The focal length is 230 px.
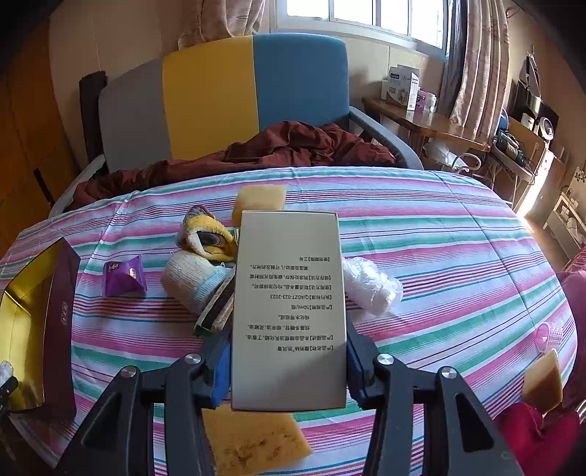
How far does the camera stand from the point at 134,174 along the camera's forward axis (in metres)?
0.44

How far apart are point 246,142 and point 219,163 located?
139 millimetres

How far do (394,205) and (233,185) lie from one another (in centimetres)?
27.0

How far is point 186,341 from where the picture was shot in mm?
194

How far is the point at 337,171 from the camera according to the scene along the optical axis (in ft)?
1.28

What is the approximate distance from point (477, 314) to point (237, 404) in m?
0.28

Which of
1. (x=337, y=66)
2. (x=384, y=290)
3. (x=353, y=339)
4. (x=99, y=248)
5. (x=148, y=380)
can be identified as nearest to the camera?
(x=148, y=380)

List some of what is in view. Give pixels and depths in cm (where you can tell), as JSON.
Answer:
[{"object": "pink roller", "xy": [549, 335]}, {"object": "colourful chair", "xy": [220, 95], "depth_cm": 66.1}, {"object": "beige printed carton", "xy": [289, 308], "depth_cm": 9.3}, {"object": "rolled white sock", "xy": [192, 284], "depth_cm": 19.4}, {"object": "purple packet", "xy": [125, 276], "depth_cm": 20.8}]

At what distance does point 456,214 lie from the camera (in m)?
0.32

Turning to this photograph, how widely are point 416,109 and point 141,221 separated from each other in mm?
1245

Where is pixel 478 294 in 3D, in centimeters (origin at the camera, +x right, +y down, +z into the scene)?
(25.0, 5.2, 21.5)

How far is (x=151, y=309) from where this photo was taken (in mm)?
214

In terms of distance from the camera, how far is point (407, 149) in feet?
1.70

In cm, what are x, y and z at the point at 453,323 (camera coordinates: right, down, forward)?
(18.7, 7.6, 19.5)

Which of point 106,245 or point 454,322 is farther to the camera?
point 106,245

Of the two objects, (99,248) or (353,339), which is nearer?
(353,339)

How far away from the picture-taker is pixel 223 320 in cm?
16.8

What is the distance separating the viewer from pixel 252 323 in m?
0.09
